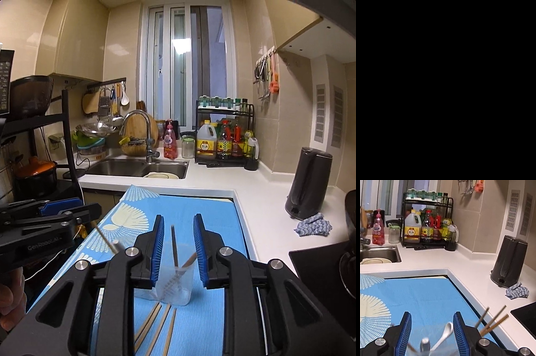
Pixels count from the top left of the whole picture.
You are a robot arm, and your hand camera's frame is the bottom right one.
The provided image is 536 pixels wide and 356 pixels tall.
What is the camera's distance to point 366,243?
2.866ft

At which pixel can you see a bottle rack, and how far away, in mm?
(430, 227), 1049 mm

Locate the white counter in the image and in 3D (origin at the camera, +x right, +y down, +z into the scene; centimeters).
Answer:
[478, 273], at (17.0, 2.7, 77.3)

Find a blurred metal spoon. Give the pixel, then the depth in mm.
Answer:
(425, 345), 185 mm

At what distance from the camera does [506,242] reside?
0.607 m

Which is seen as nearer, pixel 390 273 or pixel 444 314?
pixel 444 314

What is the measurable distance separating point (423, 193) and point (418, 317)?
894 millimetres

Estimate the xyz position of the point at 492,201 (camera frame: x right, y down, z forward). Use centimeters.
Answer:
(30.0, -43.8, 82.2)

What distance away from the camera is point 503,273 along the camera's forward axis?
620mm

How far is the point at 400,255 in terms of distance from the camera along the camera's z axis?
0.850 meters

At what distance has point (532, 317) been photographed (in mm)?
465

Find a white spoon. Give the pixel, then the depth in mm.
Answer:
[444, 336], 236 mm

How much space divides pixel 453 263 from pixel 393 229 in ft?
1.838

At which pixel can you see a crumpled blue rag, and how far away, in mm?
(517,292), 594 mm

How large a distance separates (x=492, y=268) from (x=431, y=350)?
2.456 ft

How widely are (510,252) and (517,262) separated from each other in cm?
7.4

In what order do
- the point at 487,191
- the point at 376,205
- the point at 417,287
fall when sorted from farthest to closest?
the point at 376,205 > the point at 487,191 > the point at 417,287

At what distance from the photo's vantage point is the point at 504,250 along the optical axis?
619 millimetres

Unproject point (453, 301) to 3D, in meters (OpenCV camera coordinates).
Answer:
(0.025, 0.140, 0.586)

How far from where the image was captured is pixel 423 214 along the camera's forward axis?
1065 mm

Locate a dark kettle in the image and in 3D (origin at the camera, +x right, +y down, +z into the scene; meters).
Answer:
(509, 261), at (0.278, -0.032, 0.595)

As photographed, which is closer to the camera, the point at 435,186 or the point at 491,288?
the point at 491,288

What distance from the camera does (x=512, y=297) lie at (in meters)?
0.576
